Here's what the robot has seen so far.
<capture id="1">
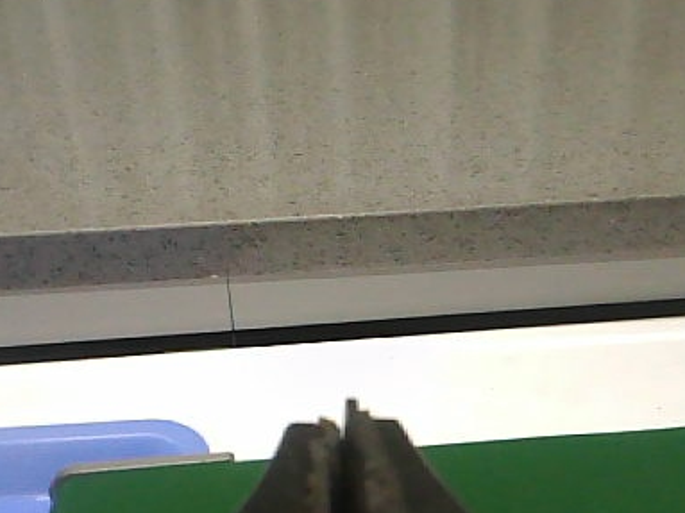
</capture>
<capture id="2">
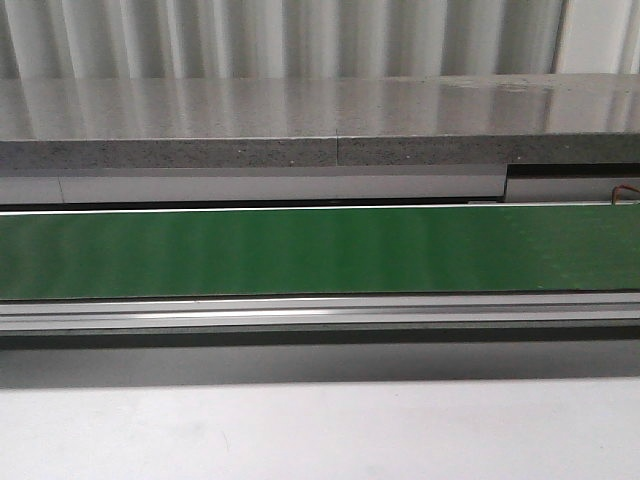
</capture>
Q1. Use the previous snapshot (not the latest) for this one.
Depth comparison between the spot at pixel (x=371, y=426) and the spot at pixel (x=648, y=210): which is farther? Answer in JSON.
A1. {"estimate": "spot at pixel (x=648, y=210)"}

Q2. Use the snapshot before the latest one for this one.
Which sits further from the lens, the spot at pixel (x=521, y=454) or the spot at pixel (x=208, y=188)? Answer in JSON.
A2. {"estimate": "spot at pixel (x=208, y=188)"}

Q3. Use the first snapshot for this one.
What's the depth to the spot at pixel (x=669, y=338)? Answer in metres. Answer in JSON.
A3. {"estimate_m": 0.552}

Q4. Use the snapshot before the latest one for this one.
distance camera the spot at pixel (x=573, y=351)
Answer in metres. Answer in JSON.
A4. {"estimate_m": 0.547}

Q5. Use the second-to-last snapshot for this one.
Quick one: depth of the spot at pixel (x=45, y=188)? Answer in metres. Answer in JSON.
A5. {"estimate_m": 0.577}

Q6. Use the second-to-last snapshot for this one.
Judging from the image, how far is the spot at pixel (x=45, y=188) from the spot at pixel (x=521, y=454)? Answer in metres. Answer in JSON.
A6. {"estimate_m": 0.360}

